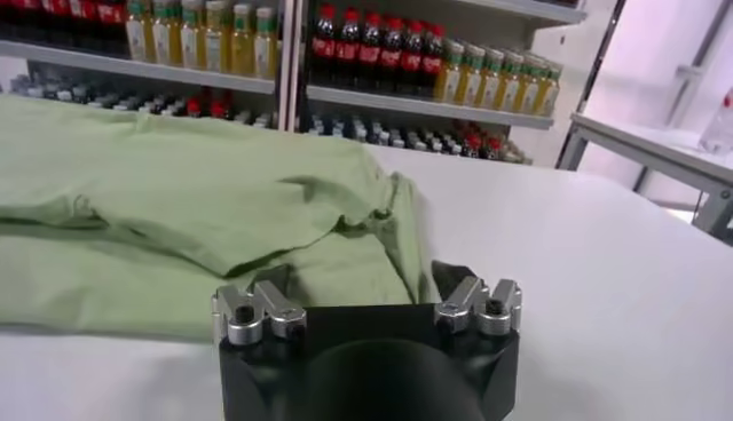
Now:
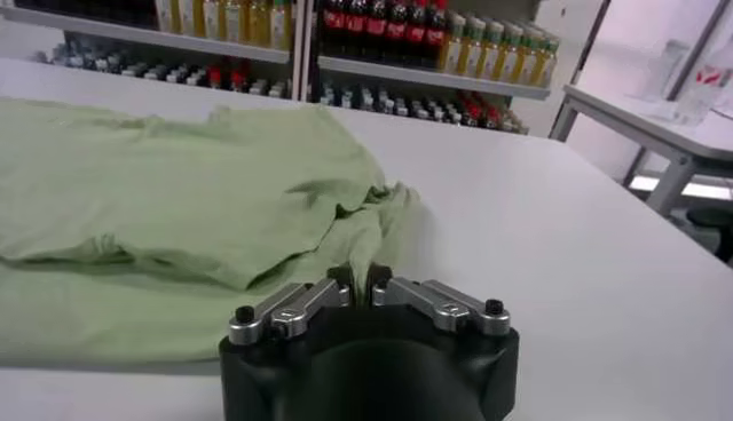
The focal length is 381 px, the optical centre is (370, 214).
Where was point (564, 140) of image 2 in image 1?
[575, 170]
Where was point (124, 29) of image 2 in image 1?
[90, 57]
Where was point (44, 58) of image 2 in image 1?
[2, 90]
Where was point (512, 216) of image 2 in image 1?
[611, 298]
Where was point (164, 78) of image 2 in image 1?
[136, 109]
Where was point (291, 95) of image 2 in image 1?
[277, 127]
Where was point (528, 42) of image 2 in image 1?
[529, 70]
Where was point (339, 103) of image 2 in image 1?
[330, 134]
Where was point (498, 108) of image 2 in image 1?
[499, 138]
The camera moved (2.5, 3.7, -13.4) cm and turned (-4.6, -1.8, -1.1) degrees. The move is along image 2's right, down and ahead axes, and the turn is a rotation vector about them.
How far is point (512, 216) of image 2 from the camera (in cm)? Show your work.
In image 1: (611, 298)
Lens distortion: small
With the camera's turn undone = (611, 298) rotated by (4.6, 1.8, 1.1) degrees = (623, 273)
Disparity in x = 623 - 512 = 111 px
Pixels from centre = 623 - 370 = 253 px
Depth = (focal length * move right - pixels from centre * move ahead) / disparity = (381 * 2.5 - 253 * (-13.4)) / 111 = (952.5 - (-3390.2)) / 111 = 4342.7 / 111 = 39.1 cm
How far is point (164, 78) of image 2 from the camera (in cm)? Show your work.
In image 1: (136, 109)
Lens distortion: small
With the camera's turn undone = (136, 109) rotated by (4.6, 1.8, 1.1) degrees = (149, 73)
Disparity in x = 149 - 164 = -15 px
Pixels from centre = 149 - 370 = -221 px
Depth = (focal length * move right - pixels from centre * move ahead) / disparity = (381 * 2.5 - (-221) * (-13.4)) / (-15) = (952.5 - 2961.4) / (-15) = -2008.9 / (-15) = 133.9 cm
